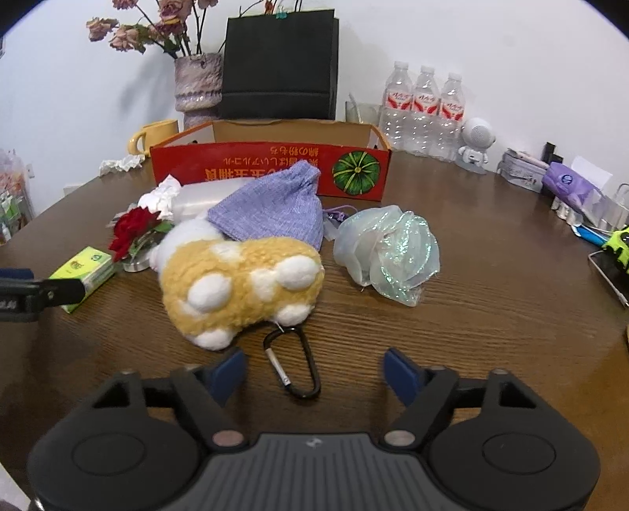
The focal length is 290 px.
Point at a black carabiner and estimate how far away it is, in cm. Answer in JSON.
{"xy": [298, 392], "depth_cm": 15.2}
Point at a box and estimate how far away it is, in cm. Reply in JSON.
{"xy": [352, 155], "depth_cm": 32.4}
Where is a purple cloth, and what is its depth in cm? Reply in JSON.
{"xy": [280, 203], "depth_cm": 27.1}
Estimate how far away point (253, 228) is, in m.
0.232
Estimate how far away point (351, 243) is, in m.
0.204
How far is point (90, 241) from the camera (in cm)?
27.2
